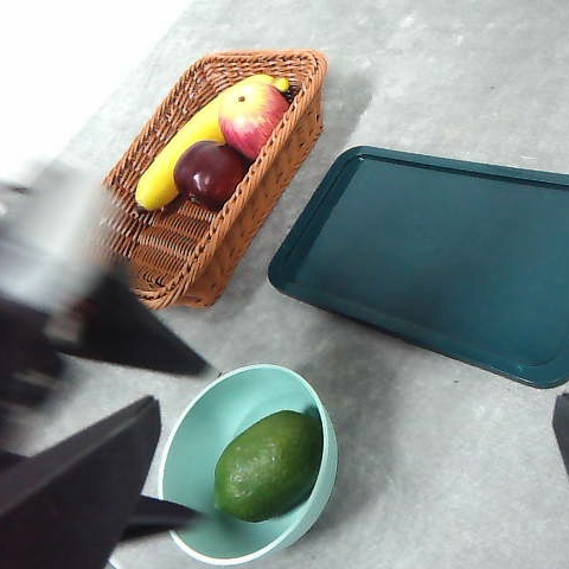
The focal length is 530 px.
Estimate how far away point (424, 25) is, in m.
0.58
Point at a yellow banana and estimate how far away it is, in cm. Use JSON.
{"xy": [160, 177], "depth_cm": 53.5}
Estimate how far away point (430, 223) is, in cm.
43.4
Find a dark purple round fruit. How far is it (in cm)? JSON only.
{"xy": [210, 172], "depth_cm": 49.2}
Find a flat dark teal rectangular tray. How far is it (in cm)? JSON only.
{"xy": [467, 256], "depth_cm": 40.4}
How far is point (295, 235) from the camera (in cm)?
48.3
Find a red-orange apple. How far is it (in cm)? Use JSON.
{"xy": [254, 116], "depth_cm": 49.4}
